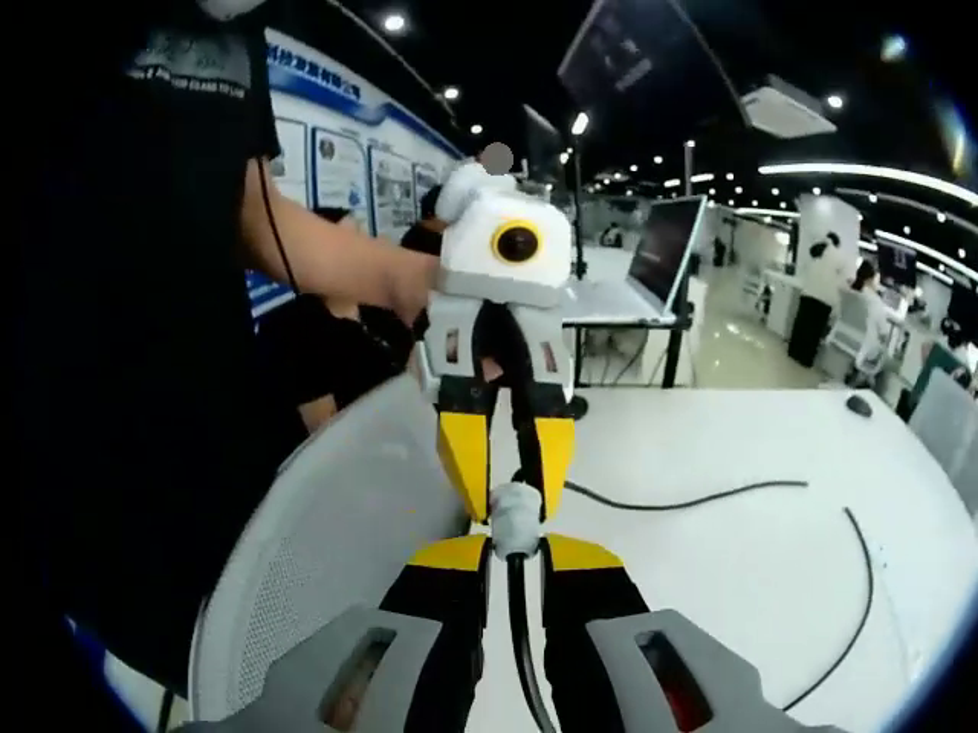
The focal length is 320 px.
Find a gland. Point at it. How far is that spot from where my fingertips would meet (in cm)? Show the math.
Where the fingertips would meet: pixel (513, 527), depth: about 12.5 cm
Gland: pixel (518, 512), depth: about 11.5 cm
Ahead = object depth - fingertip depth = 11.5 - 12.5 = -1.0 cm
Right of the fingertips: about 0.2 cm
Down from the fingertips: about -1.2 cm
Straight-line distance = sqrt(ahead^2 + right^2 + down^2) = sqrt((-1.0)^2 + 0.2^2 + (-1.2)^2) = 1.6 cm
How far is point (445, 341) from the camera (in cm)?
16.5
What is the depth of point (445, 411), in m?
0.14
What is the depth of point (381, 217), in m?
2.19
